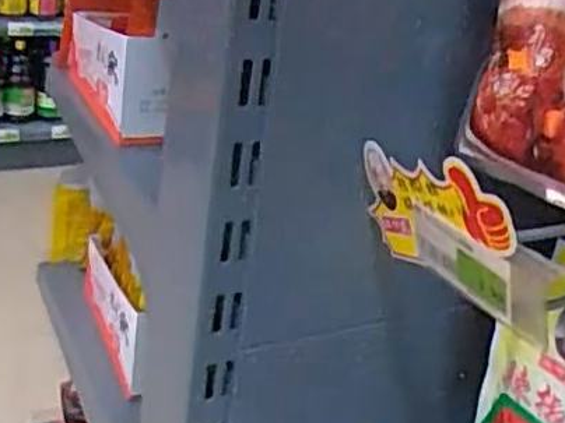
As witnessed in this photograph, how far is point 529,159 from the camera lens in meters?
0.450

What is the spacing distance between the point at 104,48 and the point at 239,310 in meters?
0.322

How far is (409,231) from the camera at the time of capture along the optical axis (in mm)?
495

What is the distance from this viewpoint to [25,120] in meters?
2.511

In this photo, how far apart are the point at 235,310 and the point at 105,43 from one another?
324 mm

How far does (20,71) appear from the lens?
8.083 feet

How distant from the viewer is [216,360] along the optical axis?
1.735ft

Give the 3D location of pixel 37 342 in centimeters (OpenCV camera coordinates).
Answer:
(-63.5, 33.5, 212.4)

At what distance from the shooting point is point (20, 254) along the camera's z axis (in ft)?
7.822

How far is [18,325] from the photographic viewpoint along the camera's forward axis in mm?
2180

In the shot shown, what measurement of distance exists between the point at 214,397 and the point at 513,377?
197mm

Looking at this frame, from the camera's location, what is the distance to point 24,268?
233.5cm

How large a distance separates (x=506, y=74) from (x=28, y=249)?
2.135 meters

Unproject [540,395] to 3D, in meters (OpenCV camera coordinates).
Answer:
(0.162, 0.114, 0.523)

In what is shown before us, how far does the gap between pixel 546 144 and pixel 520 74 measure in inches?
1.60

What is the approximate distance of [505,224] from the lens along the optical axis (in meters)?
0.391

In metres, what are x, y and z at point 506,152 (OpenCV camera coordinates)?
(0.129, -0.034, 0.461)
